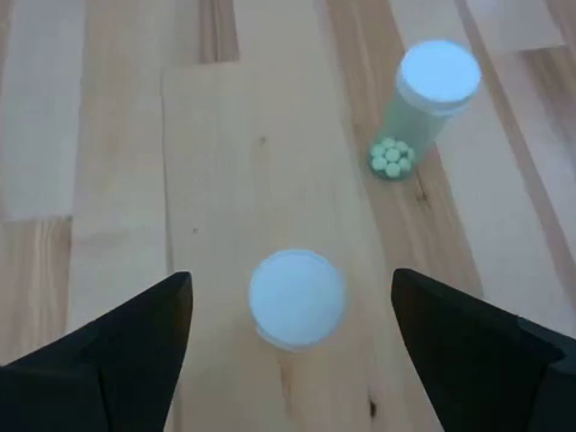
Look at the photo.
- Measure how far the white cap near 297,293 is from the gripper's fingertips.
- I estimate 0.004 m.
